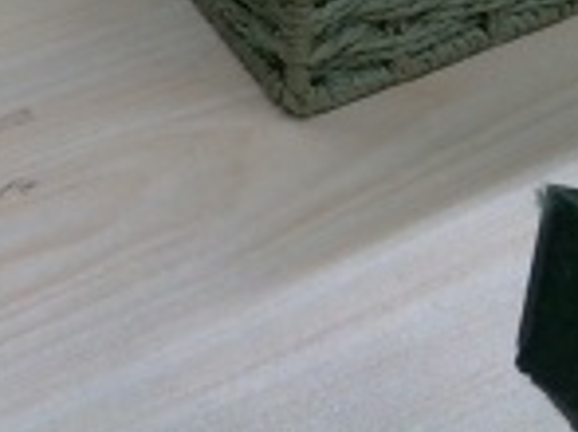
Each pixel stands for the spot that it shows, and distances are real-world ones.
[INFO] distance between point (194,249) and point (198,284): 1.0cm
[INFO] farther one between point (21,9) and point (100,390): point (21,9)
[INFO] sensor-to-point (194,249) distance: 20.8cm
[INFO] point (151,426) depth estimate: 17.8cm
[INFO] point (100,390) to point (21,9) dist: 14.4cm
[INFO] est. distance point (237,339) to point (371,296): 3.2cm
